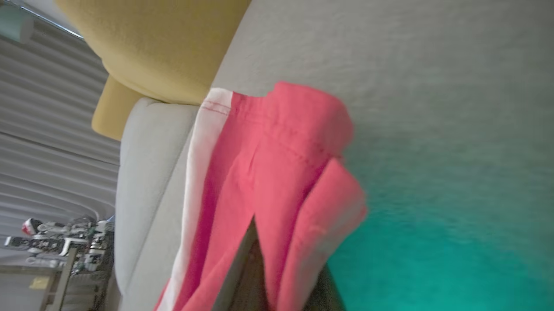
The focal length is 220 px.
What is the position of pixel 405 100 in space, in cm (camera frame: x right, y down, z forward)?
(5.5, -2.4, 9.4)

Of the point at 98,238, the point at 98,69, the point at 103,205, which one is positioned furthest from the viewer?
the point at 103,205

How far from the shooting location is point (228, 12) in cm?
41.6

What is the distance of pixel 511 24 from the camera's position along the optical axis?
7.3 cm

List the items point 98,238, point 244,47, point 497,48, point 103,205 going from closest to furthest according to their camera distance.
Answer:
point 497,48 < point 244,47 < point 98,238 < point 103,205

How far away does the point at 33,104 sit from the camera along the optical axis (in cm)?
238.6

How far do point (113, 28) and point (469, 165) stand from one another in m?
0.492

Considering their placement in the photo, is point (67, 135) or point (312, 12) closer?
point (312, 12)

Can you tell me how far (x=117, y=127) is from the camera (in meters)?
2.241

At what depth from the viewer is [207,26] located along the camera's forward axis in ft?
1.337

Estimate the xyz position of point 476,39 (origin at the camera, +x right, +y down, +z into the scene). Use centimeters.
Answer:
(7.6, -4.4, 8.0)

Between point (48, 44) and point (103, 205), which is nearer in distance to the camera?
point (48, 44)

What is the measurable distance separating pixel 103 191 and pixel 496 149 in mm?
3877

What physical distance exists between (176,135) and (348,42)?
485mm

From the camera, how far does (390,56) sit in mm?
105

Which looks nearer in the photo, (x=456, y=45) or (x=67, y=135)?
(x=456, y=45)

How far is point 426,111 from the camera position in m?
0.086

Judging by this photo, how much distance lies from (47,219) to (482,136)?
4.157 metres

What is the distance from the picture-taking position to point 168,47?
1.297 ft

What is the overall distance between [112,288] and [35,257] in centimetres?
78.3

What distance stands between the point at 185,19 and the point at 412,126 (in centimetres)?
43.7

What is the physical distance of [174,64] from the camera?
41.7 cm

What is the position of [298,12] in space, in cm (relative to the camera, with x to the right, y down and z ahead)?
(1.9, -12.5, 18.8)
